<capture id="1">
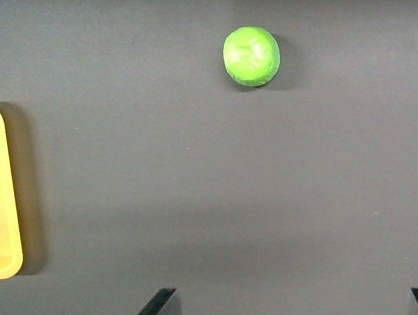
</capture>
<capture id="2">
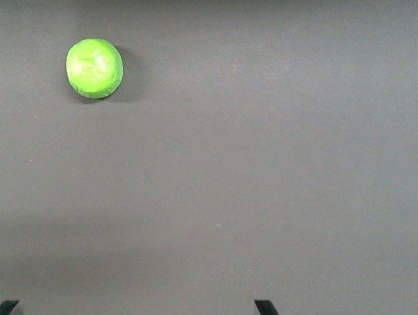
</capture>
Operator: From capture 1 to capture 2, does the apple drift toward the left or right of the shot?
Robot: left
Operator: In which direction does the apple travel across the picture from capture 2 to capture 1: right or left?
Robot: right
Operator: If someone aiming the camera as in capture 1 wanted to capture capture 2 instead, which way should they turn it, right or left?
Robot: right
